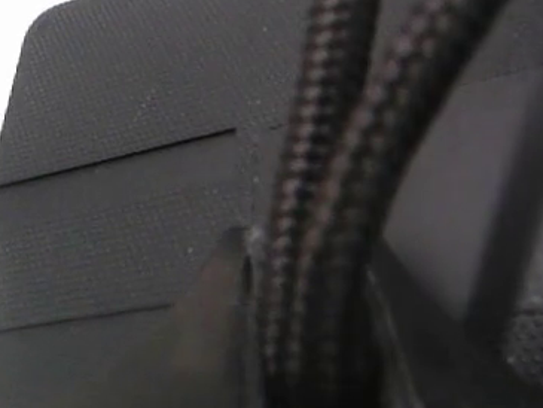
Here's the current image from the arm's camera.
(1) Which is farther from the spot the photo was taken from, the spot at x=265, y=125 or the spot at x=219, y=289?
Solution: spot at x=265, y=125
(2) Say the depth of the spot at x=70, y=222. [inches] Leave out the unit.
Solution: 6.2
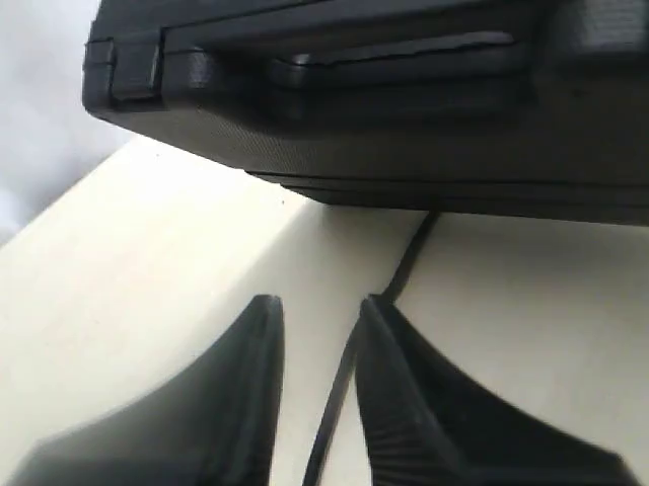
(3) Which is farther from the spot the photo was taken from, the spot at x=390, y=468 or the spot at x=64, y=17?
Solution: spot at x=64, y=17
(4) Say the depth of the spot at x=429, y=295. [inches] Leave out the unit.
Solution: 11.4
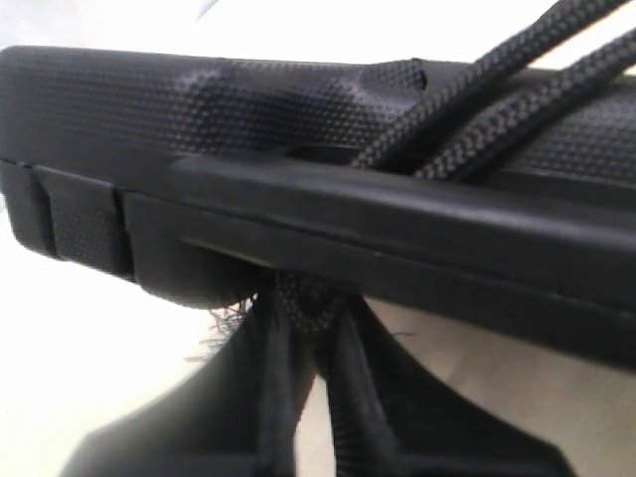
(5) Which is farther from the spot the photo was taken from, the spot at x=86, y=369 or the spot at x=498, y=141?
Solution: spot at x=86, y=369
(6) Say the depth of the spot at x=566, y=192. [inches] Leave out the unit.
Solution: 3.1
